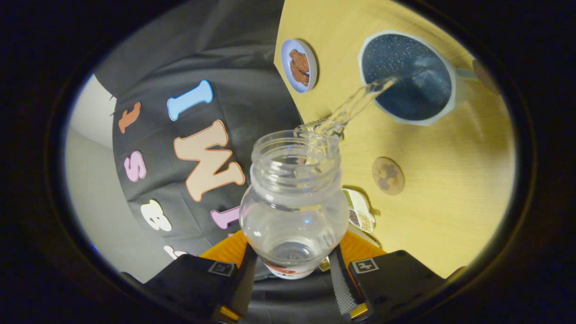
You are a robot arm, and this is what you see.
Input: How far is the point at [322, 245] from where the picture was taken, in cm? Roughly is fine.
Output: 8
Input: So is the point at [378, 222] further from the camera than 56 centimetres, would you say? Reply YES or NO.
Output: NO
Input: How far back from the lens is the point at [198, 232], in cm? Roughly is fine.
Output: 66
